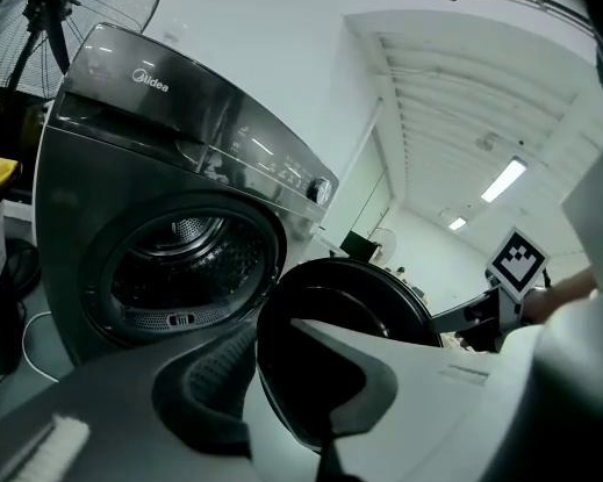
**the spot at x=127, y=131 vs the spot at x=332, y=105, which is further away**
The spot at x=332, y=105 is more distant.

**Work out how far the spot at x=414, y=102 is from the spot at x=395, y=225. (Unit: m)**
Somewhere around 3.62 m.

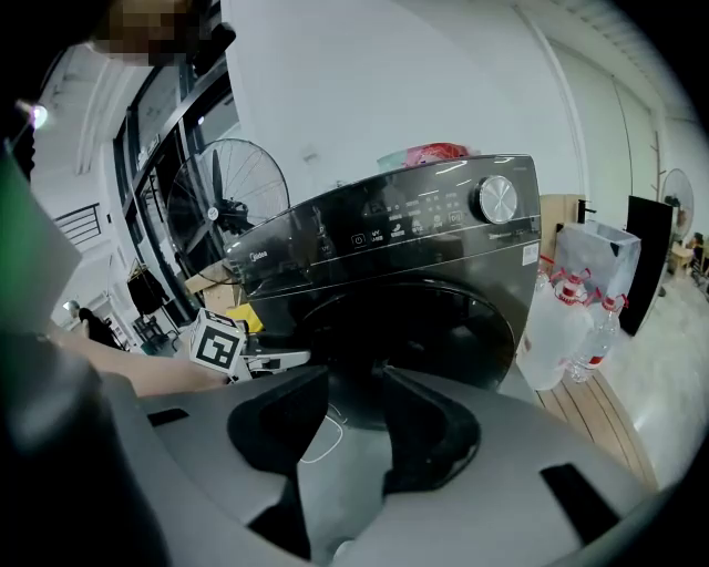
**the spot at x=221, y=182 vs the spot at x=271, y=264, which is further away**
The spot at x=221, y=182 is more distant.

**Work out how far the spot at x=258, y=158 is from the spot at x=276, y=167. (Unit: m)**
Somewhere around 0.11 m.

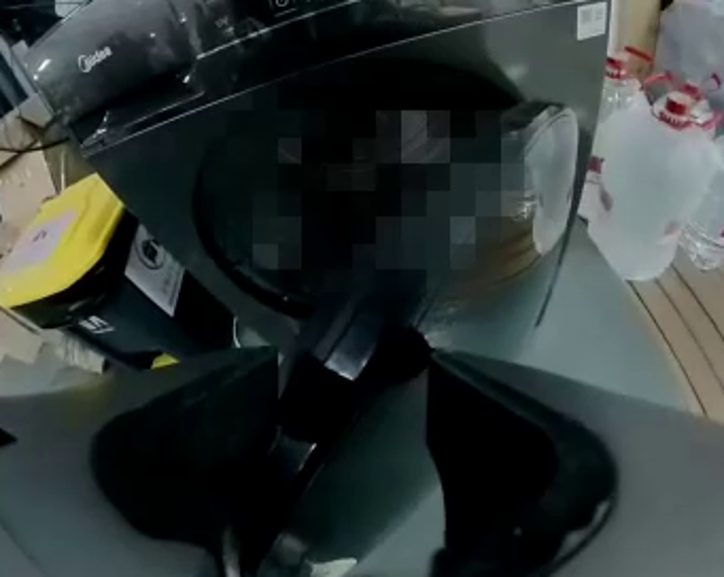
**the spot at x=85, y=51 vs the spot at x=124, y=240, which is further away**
The spot at x=124, y=240 is more distant.

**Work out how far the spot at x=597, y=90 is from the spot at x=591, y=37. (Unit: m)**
Somewhere around 0.06 m.

